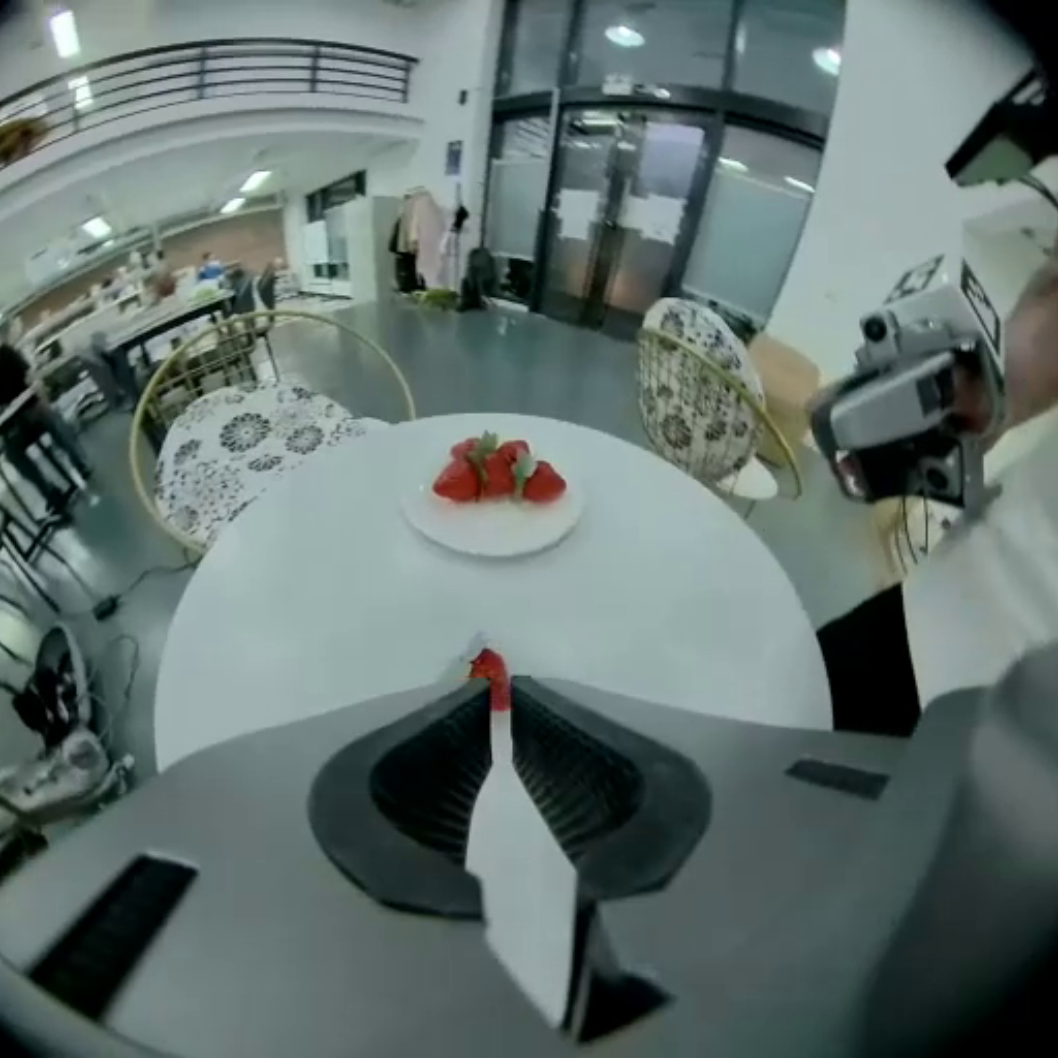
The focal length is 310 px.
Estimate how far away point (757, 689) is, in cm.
16.0
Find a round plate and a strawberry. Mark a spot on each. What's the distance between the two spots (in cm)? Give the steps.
Round plate: at (490, 527), depth ≈ 22.9 cm
Strawberry: at (459, 482), depth ≈ 23.6 cm
Difference in the image plane ≈ 4.2 cm
Depth difference = 23.6 − 22.9 = 0.7 cm
Total distance = √(difference in the image plane² + depth difference²) = √(4.2² + 0.7²) = 4.3 cm
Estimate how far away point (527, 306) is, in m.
3.417
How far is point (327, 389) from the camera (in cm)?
201.6
